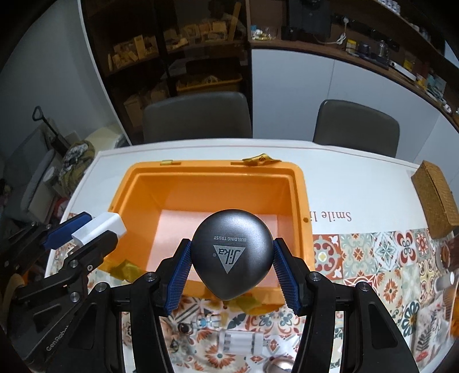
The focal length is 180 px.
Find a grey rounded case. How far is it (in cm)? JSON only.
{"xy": [230, 252], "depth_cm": 10.2}
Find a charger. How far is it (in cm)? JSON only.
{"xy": [100, 226], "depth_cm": 11.8}
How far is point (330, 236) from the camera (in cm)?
33.1
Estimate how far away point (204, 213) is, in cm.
37.0
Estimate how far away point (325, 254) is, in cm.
31.1
